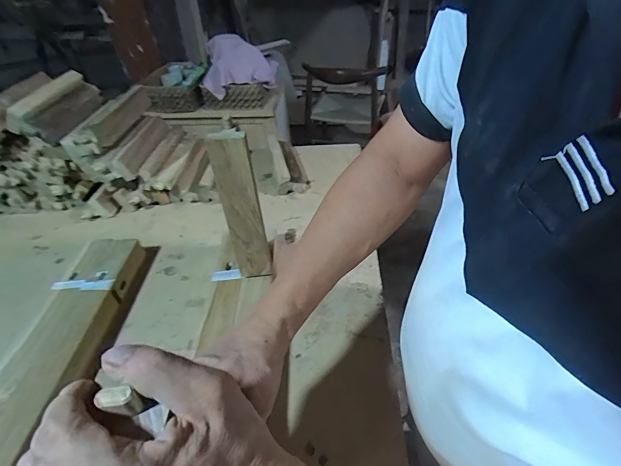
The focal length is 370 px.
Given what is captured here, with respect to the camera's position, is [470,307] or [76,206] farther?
[76,206]

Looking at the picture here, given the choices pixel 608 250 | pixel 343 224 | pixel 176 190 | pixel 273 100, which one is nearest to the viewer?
pixel 608 250

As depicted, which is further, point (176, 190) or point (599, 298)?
point (176, 190)

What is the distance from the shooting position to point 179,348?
54.9 cm

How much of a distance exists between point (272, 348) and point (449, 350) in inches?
5.64

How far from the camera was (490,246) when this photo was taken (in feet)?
0.769

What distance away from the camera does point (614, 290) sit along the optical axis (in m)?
0.164

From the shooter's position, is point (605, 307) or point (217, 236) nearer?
point (605, 307)

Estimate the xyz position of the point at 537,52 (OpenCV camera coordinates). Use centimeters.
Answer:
(12.7, -10.1, 19.5)

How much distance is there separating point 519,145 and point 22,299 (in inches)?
30.46

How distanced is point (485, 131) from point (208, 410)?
0.764 feet

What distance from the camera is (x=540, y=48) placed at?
0.194 meters

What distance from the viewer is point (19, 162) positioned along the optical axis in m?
0.833

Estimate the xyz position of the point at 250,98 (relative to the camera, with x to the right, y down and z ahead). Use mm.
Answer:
(-258, -598, 1694)

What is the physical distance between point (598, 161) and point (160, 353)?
9.23 inches

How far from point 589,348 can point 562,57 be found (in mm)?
147

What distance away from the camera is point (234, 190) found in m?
0.486

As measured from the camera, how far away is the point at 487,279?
23.7 cm

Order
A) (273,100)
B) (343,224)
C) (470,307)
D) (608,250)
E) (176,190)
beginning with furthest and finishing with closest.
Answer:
1. (273,100)
2. (176,190)
3. (343,224)
4. (470,307)
5. (608,250)

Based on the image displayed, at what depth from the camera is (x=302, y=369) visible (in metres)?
0.496

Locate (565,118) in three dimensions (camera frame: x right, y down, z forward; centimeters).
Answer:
(13.1, -5.9, 17.9)

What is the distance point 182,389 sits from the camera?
0.651 feet
